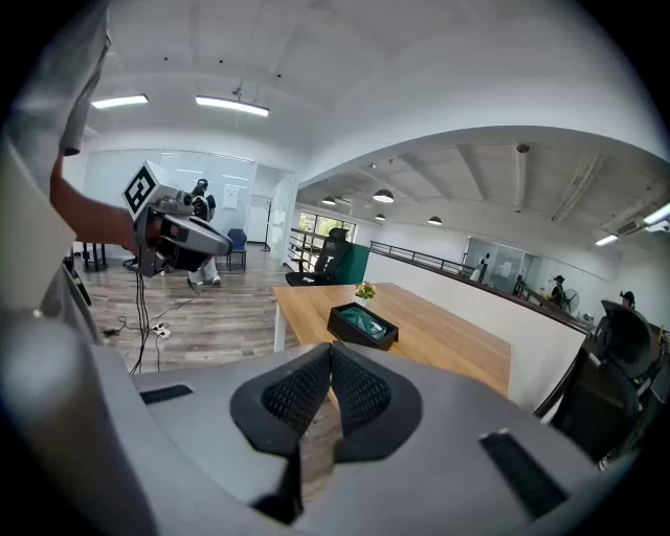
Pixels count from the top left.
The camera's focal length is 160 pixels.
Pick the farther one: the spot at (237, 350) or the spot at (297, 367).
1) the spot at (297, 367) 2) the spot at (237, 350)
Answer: 2)
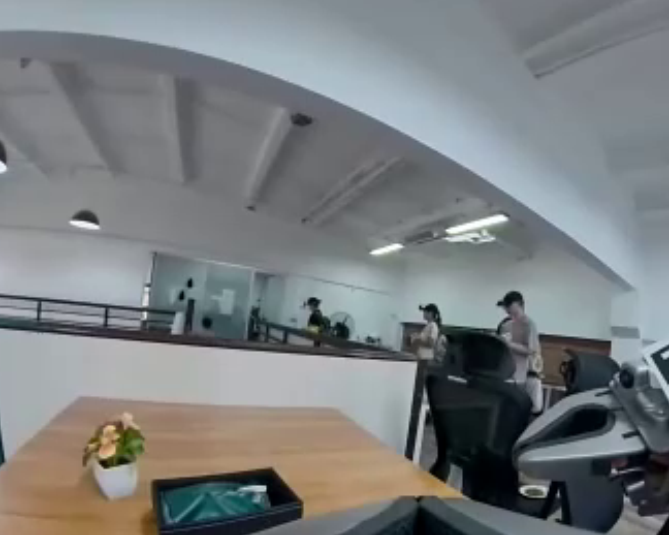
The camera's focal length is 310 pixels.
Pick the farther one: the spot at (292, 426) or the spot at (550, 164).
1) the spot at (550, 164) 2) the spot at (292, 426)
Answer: 1)
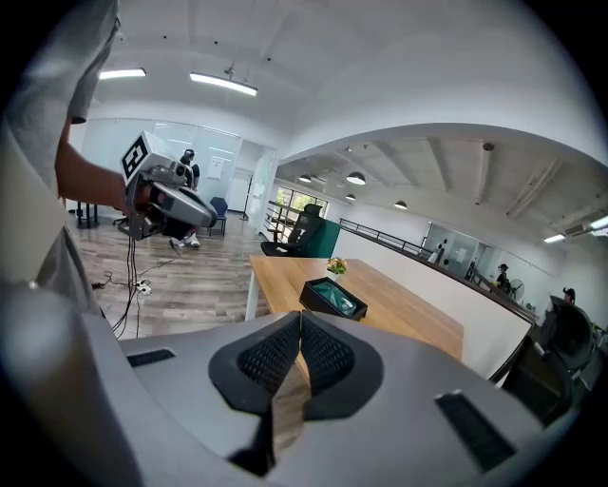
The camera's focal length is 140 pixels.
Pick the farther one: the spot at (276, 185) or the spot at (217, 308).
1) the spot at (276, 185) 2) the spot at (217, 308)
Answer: 1)
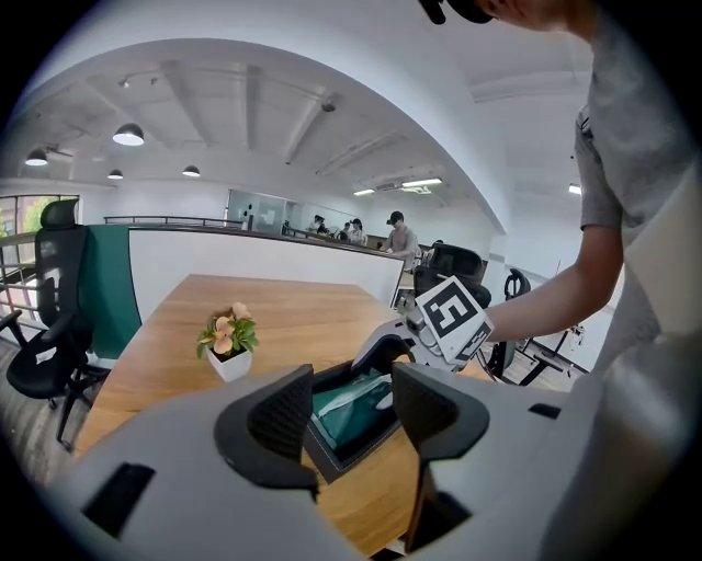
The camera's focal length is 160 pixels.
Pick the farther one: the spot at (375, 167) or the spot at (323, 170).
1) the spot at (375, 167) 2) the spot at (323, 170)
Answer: 2)
